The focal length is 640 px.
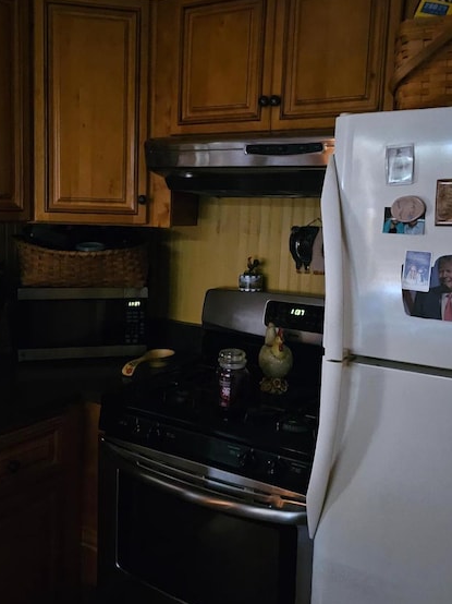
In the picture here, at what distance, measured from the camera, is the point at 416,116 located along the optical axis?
122 cm

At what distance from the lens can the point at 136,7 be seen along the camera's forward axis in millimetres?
2072

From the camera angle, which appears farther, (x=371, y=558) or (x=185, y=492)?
(x=185, y=492)

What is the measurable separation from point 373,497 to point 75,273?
1274 millimetres

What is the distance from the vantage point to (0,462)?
1672mm

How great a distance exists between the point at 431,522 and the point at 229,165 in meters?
1.07

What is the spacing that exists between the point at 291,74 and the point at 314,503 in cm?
121

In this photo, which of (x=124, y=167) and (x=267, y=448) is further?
(x=124, y=167)

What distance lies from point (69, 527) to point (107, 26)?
1600 mm

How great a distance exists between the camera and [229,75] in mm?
1978

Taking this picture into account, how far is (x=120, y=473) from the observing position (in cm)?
185

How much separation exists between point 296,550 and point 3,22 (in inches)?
68.8

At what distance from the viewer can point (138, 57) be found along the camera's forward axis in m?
2.10

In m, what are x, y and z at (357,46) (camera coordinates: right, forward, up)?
(0.36, 1.78, 0.71)

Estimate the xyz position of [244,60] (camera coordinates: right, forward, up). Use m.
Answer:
(0.06, 1.95, 0.74)

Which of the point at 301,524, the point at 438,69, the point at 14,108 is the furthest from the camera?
the point at 14,108

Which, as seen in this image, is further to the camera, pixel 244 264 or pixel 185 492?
pixel 244 264

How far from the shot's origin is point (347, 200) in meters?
1.29

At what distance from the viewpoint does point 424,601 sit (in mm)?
1313

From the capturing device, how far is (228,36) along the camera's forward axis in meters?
1.97

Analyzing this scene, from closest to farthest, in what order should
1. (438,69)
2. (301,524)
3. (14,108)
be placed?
(438,69)
(301,524)
(14,108)

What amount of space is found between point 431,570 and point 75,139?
5.25ft

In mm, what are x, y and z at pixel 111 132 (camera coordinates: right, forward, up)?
(-382, 2100, 565)
